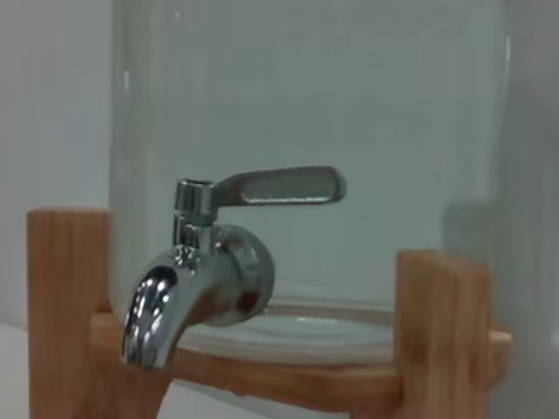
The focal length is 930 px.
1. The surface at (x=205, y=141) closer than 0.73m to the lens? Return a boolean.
true
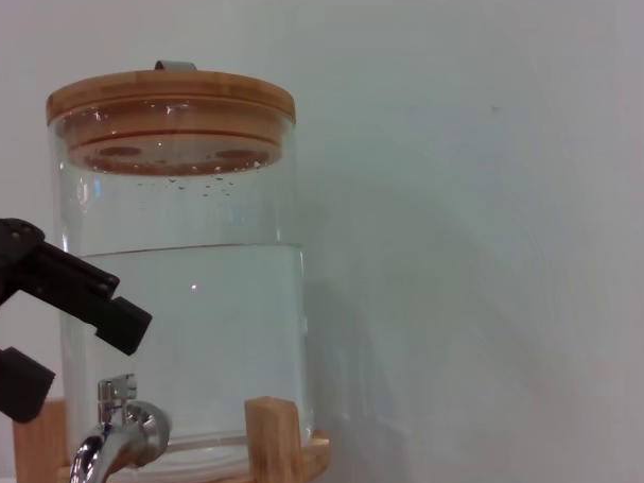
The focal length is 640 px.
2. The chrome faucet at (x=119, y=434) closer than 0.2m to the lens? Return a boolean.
false
